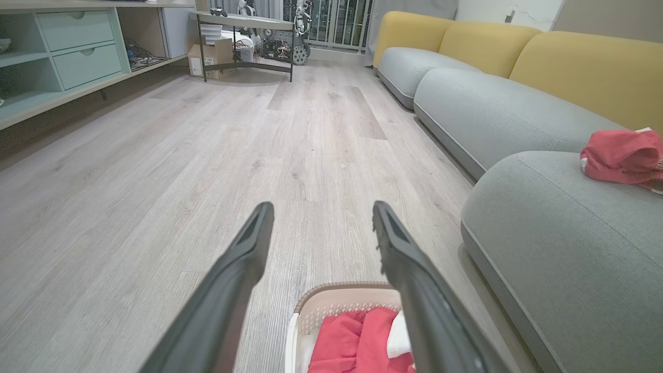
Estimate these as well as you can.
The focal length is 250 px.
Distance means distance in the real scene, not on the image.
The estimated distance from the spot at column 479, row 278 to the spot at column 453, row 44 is 100.6 in.
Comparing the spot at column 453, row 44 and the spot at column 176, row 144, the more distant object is the spot at column 453, row 44.
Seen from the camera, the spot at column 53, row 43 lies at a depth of 37.0 in.
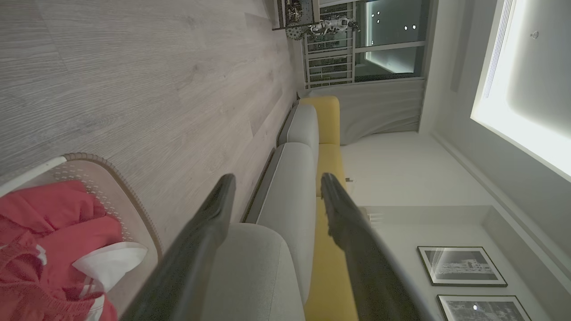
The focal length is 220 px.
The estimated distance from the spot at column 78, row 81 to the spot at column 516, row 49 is 158.2 in.
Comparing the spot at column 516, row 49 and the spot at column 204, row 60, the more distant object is the spot at column 516, row 49.
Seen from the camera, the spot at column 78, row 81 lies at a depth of 16.9 in.
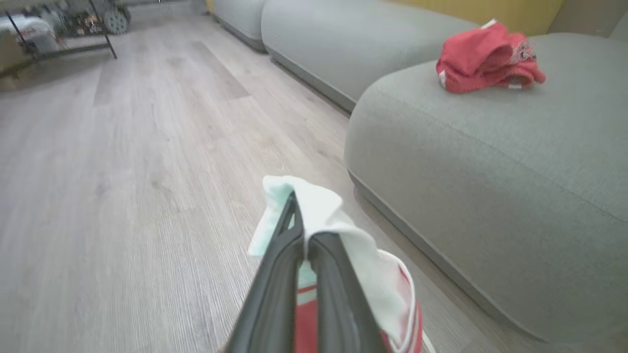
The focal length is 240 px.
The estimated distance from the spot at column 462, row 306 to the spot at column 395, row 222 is 8.8 in.
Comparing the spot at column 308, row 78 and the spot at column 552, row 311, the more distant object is the spot at column 308, row 78.
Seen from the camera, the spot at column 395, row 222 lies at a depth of 22.3 in.
